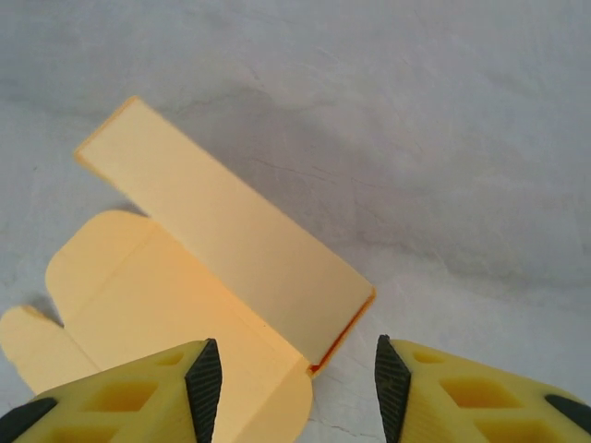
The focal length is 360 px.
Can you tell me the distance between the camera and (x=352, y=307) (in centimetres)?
14.3

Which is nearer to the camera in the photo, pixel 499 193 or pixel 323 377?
pixel 323 377

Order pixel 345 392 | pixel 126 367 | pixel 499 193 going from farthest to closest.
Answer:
1. pixel 499 193
2. pixel 345 392
3. pixel 126 367

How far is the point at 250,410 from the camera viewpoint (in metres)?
0.232

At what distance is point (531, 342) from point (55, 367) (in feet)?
1.037

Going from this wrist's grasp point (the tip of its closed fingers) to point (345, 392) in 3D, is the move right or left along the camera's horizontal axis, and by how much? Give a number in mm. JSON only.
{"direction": "right", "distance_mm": 33}

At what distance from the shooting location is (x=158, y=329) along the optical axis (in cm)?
24.9

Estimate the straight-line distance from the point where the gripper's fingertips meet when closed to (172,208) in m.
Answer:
0.095

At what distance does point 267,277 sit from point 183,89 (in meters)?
0.212

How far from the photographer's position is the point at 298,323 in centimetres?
14.2

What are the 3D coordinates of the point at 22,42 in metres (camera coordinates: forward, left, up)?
(0.319, 0.238, 0.160)

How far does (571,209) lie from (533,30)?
14.7 cm

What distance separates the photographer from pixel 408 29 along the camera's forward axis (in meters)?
0.293

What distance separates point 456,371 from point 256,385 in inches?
7.46

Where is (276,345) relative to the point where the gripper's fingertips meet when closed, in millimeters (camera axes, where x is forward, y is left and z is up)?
(148, 11, -46)

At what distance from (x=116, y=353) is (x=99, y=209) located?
107 mm

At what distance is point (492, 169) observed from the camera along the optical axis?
25.9 centimetres

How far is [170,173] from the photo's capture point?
0.163 metres

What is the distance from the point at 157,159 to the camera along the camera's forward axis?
6.53 inches

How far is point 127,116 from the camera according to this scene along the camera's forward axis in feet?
0.569

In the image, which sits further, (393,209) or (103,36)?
(103,36)

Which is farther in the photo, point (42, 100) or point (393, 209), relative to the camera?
point (42, 100)

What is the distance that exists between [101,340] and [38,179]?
13.9 cm

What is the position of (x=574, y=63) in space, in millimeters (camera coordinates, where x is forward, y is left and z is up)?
(275, -217, 122)

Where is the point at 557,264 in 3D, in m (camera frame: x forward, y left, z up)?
(0.240, -0.178, -0.028)

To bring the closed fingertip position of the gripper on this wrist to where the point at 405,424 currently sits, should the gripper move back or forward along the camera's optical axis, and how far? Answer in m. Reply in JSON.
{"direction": "back", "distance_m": 0.023}

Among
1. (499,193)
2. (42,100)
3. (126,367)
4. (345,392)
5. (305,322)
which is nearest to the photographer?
(126,367)
